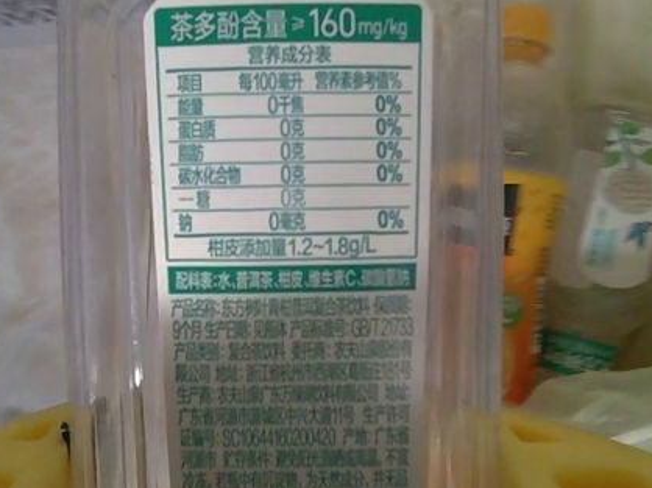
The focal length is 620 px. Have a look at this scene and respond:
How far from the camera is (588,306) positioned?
293 millimetres

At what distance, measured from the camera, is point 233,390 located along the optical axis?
0.08m

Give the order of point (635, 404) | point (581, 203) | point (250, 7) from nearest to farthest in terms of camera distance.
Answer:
point (250, 7) → point (635, 404) → point (581, 203)

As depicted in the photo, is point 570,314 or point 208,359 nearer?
point 208,359

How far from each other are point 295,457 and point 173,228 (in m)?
0.04

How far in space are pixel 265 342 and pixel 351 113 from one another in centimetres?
3.2

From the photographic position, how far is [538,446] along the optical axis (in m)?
0.08

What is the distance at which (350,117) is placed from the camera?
76mm

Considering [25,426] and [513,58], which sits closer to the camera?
[25,426]

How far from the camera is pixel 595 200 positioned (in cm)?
28.8

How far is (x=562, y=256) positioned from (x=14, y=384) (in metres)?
0.49

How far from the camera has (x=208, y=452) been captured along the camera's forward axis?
0.277 feet

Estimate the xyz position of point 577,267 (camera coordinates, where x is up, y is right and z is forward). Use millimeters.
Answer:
(-10, 114, 289)

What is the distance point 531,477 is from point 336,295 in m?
0.03

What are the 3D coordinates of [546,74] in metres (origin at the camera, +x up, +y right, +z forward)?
(0.084, 0.108, 0.304)

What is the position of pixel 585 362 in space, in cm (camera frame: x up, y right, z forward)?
(-5.4, 11.9, 29.5)

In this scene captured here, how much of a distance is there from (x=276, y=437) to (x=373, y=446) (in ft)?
0.04

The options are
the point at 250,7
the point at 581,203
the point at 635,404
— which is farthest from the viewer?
the point at 581,203

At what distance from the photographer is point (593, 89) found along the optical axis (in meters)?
0.32

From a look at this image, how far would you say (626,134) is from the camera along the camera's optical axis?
295mm

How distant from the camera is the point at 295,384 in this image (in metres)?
0.08

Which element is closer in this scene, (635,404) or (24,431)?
(24,431)

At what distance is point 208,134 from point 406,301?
34 millimetres
